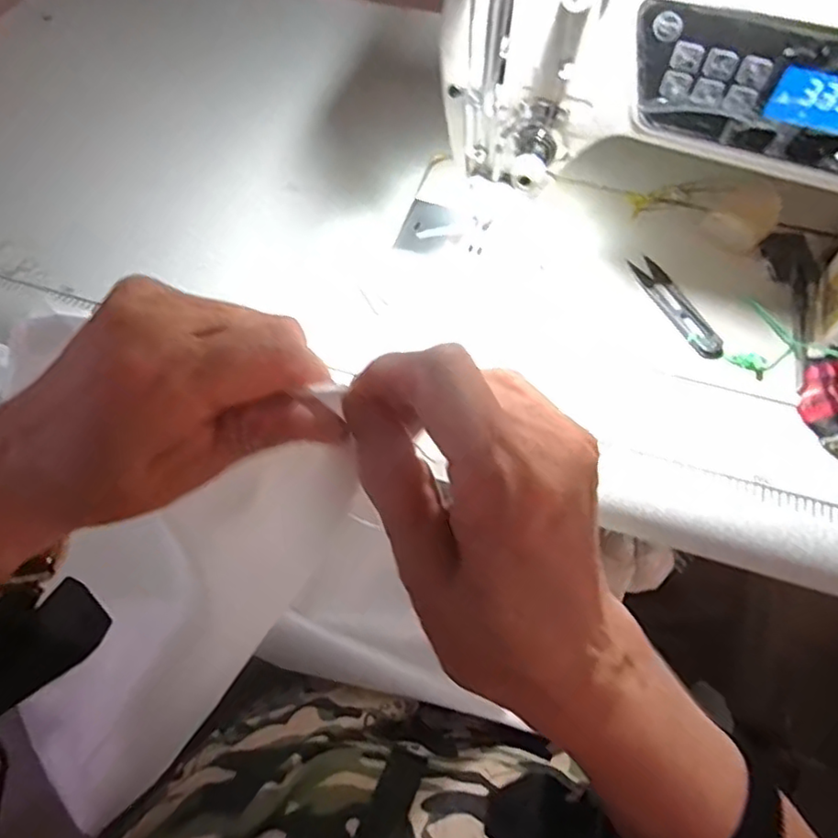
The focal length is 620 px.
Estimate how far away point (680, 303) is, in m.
0.45
